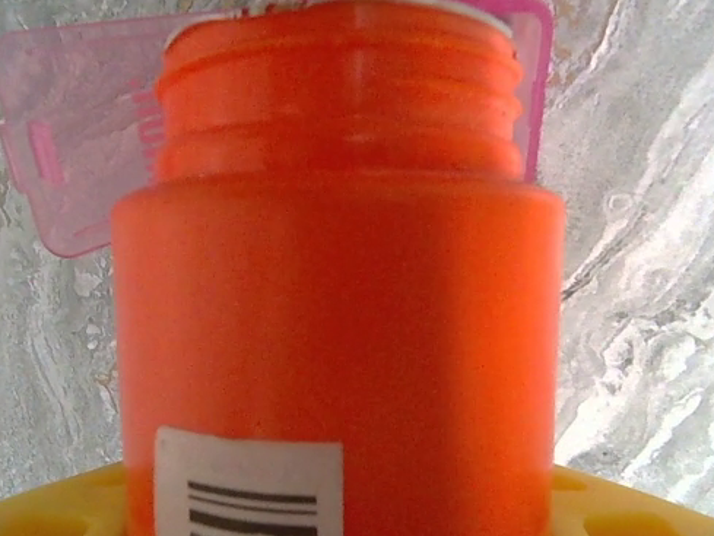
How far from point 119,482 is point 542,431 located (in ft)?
0.181

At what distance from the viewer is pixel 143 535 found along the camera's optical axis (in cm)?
6.2

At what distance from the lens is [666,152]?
0.097 meters

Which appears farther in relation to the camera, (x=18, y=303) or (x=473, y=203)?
(x=18, y=303)

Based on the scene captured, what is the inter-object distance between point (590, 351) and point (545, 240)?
0.064m

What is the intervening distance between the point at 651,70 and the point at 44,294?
0.518 ft

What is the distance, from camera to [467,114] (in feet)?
0.207

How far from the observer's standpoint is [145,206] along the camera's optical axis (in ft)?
0.194

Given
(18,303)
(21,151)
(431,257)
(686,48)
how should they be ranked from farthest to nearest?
(18,303)
(21,151)
(686,48)
(431,257)

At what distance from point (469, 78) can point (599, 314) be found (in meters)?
0.068

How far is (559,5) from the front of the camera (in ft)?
0.302

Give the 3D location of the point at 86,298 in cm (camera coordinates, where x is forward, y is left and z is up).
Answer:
(15.6, 7.6, -0.9)

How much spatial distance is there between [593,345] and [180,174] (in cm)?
9.0

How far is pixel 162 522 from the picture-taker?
0.059 meters

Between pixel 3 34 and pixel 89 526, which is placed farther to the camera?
pixel 3 34

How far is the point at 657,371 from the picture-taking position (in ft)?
0.378

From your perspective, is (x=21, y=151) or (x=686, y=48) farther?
(x=21, y=151)

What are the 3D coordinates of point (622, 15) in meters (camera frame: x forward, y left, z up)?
(0.090, -0.041, 0.039)

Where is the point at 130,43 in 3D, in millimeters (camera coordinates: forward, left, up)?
(117, 47, 47)

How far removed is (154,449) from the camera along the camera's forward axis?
60 millimetres

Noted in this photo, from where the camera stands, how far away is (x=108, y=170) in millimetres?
130

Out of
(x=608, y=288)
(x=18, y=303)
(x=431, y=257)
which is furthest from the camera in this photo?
(x=18, y=303)

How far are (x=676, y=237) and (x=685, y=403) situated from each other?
36 mm
